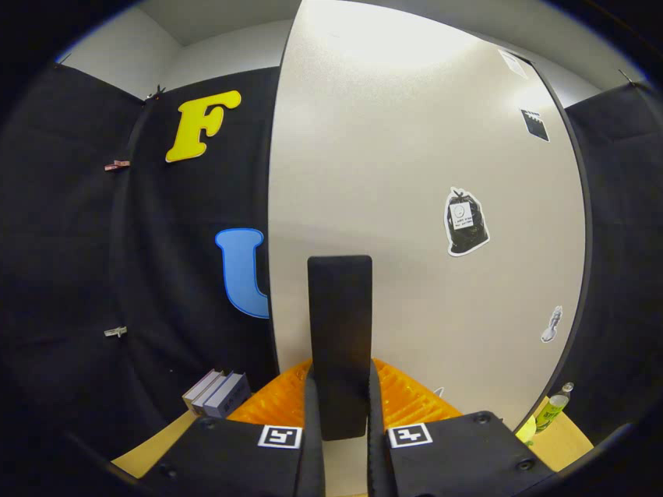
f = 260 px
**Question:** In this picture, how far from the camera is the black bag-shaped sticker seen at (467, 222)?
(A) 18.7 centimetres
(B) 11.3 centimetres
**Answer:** A

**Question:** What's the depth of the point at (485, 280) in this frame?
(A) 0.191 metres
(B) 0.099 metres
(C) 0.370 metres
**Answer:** A

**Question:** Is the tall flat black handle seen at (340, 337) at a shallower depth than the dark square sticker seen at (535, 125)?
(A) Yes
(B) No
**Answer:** A

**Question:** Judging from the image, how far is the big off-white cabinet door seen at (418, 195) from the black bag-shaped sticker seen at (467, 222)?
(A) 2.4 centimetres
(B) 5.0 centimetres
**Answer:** B

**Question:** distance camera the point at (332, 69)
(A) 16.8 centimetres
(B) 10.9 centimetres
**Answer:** A

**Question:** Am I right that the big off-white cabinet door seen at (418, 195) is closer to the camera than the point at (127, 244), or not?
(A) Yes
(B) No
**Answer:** A

